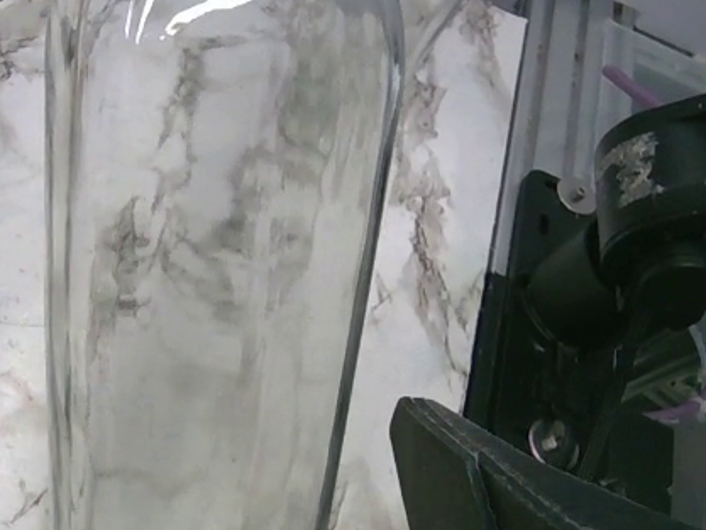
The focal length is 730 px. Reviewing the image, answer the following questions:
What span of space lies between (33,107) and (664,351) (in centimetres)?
39.1

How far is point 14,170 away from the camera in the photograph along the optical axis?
370 mm

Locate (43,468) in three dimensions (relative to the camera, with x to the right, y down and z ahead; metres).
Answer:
(-0.138, 0.091, 0.304)

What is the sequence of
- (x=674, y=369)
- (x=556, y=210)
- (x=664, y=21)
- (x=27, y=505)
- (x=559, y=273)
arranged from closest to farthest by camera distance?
(x=27, y=505), (x=559, y=273), (x=674, y=369), (x=556, y=210), (x=664, y=21)

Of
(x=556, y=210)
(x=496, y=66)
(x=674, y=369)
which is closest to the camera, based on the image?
(x=674, y=369)

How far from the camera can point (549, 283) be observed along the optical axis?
0.436 meters

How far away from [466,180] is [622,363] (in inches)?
5.88

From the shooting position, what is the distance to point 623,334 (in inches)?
16.23

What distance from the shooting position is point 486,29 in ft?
1.923

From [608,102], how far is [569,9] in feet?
0.304

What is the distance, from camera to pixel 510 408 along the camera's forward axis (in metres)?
0.418

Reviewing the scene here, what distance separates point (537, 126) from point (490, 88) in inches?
1.67

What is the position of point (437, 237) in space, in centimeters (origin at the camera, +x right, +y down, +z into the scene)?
(4.9, -1.6, 46.6)

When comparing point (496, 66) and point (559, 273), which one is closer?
point (559, 273)

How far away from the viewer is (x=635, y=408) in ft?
1.504

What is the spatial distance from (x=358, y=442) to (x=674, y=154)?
19.7 cm

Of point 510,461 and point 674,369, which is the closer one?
point 510,461

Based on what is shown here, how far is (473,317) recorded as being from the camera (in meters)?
0.447

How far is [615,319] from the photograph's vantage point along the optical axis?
1.348 feet

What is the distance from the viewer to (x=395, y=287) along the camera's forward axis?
435 mm

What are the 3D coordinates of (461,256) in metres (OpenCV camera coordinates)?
(0.063, -0.004, 0.466)

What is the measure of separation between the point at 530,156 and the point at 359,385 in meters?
0.227

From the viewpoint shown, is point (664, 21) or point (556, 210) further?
point (664, 21)
